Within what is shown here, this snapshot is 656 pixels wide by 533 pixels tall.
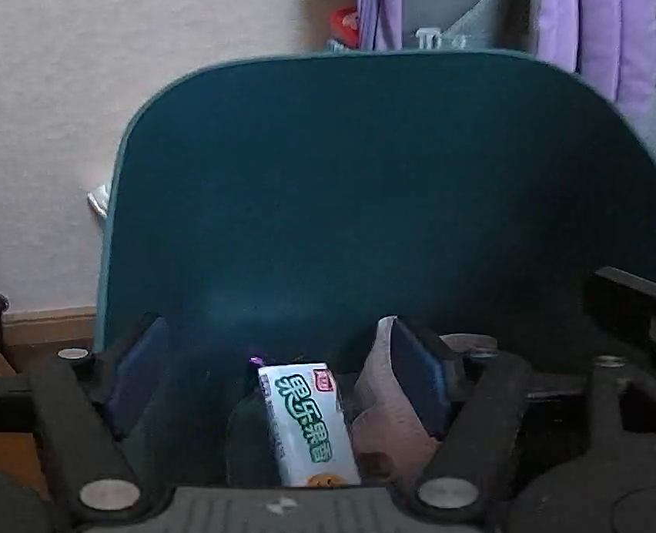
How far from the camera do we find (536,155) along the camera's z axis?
286 millimetres

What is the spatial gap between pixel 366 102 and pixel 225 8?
30.4 centimetres

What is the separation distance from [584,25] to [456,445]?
0.43m

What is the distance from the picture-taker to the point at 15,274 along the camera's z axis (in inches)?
28.58

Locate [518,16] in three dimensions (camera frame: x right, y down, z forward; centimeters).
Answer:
(14.9, -18.4, 39.3)

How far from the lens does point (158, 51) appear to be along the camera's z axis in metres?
0.52

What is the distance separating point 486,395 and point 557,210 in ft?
0.74

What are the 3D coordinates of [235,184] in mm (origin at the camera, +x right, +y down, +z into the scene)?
(-46, -40, 282)

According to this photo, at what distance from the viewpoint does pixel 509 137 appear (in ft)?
0.94

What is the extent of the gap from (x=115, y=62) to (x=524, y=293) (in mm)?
432

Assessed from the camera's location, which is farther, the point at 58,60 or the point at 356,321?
the point at 58,60

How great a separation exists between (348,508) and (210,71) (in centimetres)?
21.2

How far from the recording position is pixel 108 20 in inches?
18.76

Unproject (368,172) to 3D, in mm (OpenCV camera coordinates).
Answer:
(21, -49, 300)

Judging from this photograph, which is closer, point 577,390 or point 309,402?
point 577,390

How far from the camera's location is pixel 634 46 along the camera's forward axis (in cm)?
39.3

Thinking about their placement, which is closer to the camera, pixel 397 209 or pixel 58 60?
pixel 397 209

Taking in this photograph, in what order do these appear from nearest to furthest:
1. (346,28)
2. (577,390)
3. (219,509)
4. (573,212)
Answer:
(219,509) < (577,390) < (573,212) < (346,28)

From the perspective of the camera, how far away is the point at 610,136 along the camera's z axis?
0.24 metres

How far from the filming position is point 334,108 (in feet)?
0.88

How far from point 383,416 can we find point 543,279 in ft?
0.42

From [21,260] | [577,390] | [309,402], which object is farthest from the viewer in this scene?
[21,260]

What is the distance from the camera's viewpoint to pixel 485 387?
0.10 metres
